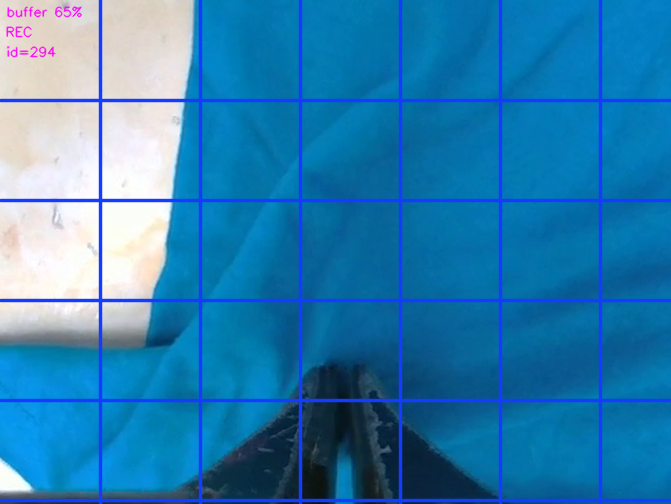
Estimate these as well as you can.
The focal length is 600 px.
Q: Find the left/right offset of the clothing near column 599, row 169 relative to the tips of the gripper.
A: Right by 5.8 centimeters
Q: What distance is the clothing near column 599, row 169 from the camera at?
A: 13.2 centimeters
